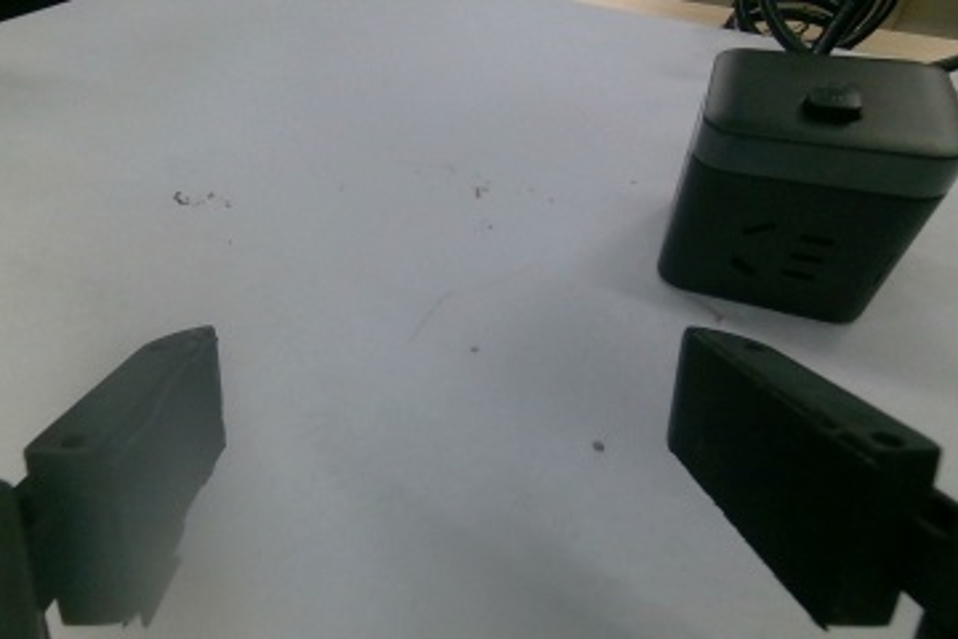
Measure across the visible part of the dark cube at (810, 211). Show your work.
Real span ~ 7.4 cm
Edge pixels: (788, 310), (844, 60)
Span in pixels = sqrt((844 - 788)**2 + (310 - 60)**2) = 256 px
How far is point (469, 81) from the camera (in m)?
0.314
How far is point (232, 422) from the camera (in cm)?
16.7
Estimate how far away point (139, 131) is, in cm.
30.7
